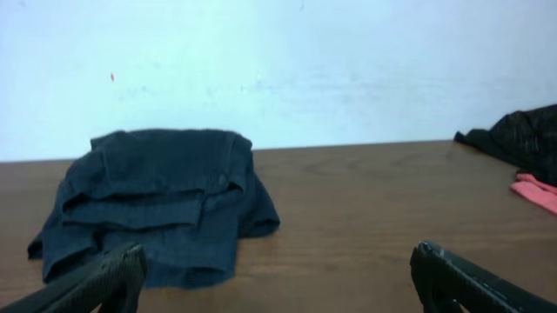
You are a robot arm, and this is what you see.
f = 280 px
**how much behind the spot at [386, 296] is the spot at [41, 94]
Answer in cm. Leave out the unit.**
20.5

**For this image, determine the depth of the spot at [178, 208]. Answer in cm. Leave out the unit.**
36.7

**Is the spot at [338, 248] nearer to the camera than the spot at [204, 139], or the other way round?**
spot at [338, 248]

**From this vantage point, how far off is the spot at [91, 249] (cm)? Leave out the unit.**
32.1

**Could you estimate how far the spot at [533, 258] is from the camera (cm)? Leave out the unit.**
37.7

